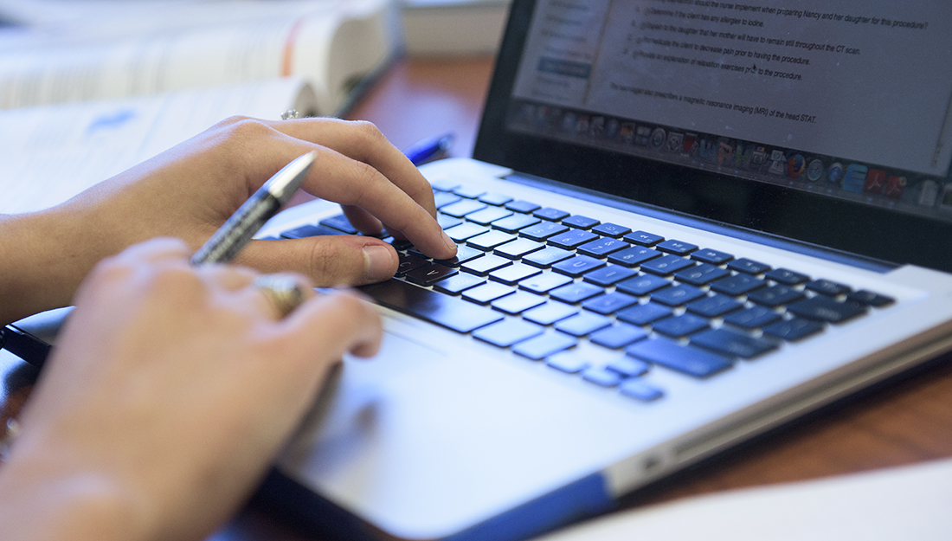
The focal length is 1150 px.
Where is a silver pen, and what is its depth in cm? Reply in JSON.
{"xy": [254, 212], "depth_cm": 39.5}
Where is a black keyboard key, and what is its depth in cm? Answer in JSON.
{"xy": [430, 305], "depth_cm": 45.2}
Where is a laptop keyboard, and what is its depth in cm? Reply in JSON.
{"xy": [601, 293], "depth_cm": 43.8}
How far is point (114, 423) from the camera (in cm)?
34.4
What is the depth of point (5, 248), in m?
0.482
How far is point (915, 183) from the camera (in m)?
0.435
